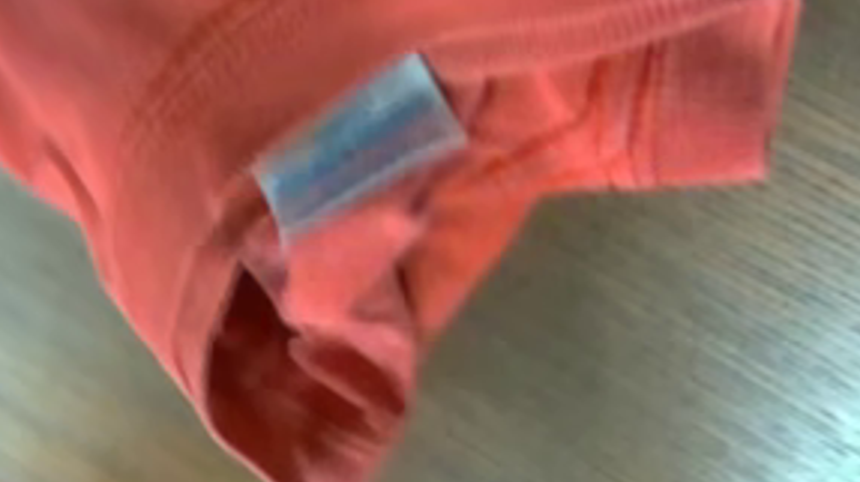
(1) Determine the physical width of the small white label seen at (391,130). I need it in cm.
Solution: For the small white label seen at (391,130), the width is 1.5 cm.
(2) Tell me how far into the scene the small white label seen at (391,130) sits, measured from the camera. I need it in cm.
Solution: The small white label seen at (391,130) has a depth from the camera of 15.9 cm.
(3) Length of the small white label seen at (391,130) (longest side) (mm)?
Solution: End to end, the small white label seen at (391,130) spans about 33 mm.
